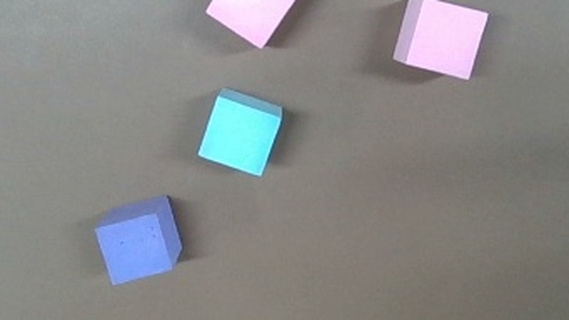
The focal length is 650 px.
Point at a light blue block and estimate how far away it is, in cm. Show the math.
Location: (241, 134)
Edge pixels: (229, 168), (253, 97)
Span in pixels = sqrt((253 - 229)**2 + (168 - 97)**2) = 75 px
Physical span ~ 7.0 cm
Distance from the camera = focal length * physical span / span in pixels = 650 * 7.0 / 75 = 60.7 cm
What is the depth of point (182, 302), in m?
0.690
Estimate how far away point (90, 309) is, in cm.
69.3
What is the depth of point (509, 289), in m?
0.682
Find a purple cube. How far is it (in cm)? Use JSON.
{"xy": [137, 240], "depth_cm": 61.4}
